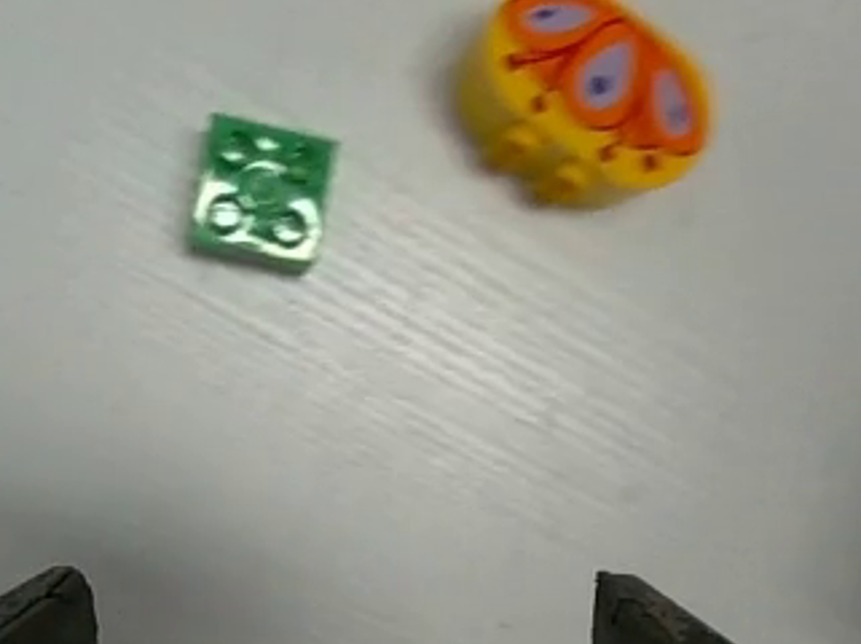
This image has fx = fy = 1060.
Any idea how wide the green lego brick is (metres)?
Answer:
That'd be about 0.031 m.
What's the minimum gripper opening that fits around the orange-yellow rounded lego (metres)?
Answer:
About 0.061 m.
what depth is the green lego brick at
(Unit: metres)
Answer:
Its depth is about 0.260 m.
